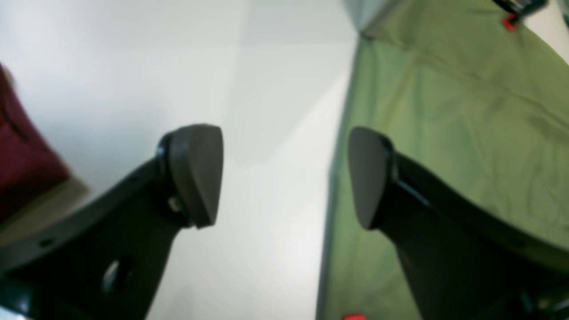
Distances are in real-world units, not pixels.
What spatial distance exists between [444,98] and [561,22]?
0.638 m

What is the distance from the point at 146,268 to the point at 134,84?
0.245 meters

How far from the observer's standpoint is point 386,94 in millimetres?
368

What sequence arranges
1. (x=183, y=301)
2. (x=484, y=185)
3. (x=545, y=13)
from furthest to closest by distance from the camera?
1. (x=545, y=13)
2. (x=484, y=185)
3. (x=183, y=301)

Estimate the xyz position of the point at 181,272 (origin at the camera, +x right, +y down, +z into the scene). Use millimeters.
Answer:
(-100, 108, 235)

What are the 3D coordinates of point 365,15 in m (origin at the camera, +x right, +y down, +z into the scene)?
(0.124, -0.224, 0.375)

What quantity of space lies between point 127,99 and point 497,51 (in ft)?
2.218

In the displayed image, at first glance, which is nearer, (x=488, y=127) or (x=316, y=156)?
(x=316, y=156)

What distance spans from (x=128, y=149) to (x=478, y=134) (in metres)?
0.533

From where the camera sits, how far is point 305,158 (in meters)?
0.306

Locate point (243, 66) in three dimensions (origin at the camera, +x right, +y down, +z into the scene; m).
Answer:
(-0.052, -0.117, 0.303)

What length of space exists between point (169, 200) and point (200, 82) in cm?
23.4

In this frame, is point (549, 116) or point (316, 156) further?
point (549, 116)

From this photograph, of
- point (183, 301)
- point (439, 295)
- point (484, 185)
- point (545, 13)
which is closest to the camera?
point (439, 295)

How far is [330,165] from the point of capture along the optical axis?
0.317m

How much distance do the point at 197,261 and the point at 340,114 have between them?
252 mm

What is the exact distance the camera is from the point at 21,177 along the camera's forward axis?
0.676 ft

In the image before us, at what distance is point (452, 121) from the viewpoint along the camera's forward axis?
0.411 metres

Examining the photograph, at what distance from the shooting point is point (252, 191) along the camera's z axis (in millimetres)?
275

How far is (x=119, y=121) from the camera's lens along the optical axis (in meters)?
0.244

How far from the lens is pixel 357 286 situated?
294mm

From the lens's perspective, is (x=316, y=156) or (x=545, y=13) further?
(x=545, y=13)

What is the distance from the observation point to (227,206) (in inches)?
10.32
